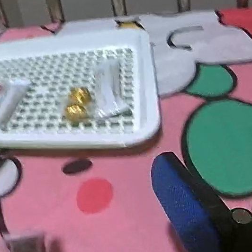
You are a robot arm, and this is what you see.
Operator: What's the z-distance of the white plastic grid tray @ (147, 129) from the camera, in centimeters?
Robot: Somewhere near 29.7 cm.
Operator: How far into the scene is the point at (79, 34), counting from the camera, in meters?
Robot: 0.474 m.
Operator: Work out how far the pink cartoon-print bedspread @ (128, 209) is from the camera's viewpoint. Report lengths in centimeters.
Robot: It's 27.2 cm away.
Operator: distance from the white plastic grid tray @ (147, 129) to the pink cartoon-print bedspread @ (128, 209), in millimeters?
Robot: approx 81 mm
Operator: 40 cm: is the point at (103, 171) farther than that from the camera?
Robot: no
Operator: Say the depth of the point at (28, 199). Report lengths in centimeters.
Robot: Approximately 28.3 cm.
